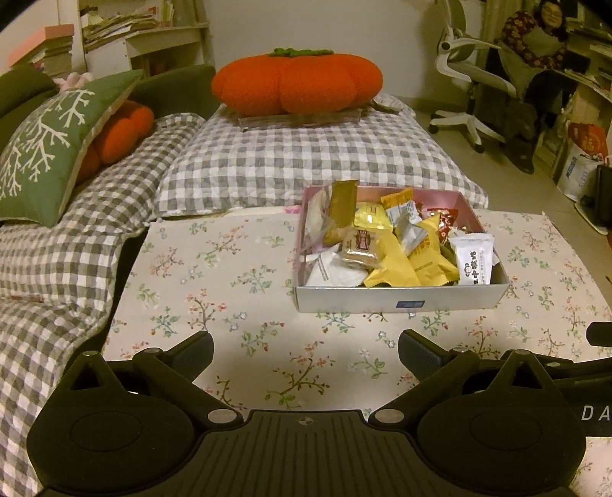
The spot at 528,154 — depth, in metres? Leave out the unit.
1.243

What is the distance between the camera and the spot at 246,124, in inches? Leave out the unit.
19.7

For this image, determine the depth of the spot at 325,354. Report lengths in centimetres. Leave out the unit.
28.3

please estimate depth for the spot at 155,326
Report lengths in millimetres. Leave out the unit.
301

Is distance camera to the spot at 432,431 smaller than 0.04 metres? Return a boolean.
False

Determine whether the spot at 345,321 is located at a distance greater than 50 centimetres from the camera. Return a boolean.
False

